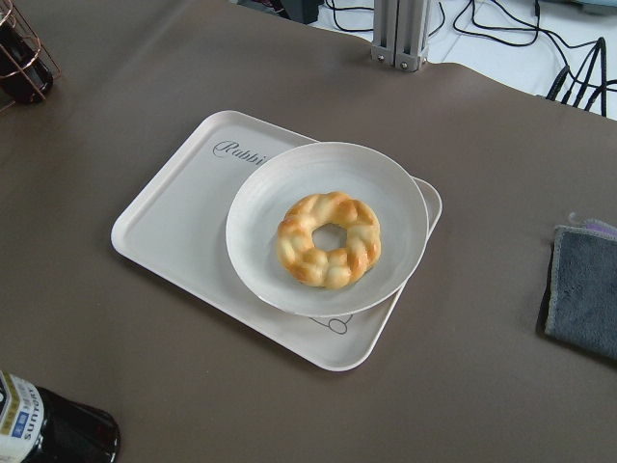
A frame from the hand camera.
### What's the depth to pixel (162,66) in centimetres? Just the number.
63.3

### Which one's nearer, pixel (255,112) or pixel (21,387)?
pixel (21,387)

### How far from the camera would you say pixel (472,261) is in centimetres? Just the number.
43.0

